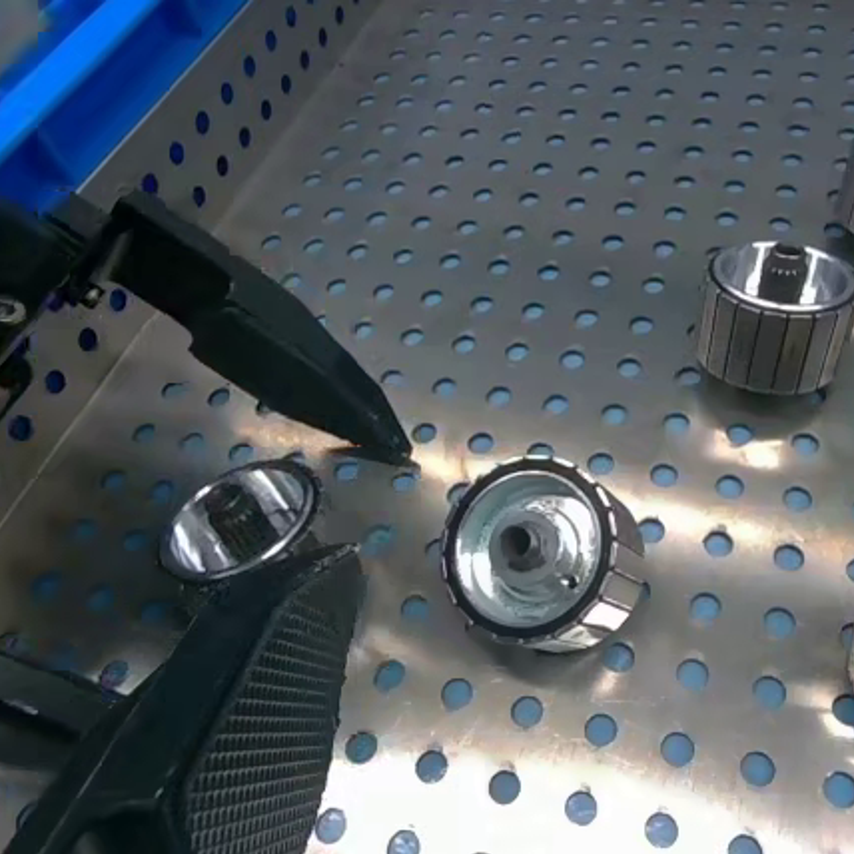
- the metal roller near <781, 300> observed depth: 0.19 meters
- the metal roller near <781, 300> width (real): 0.03 meters
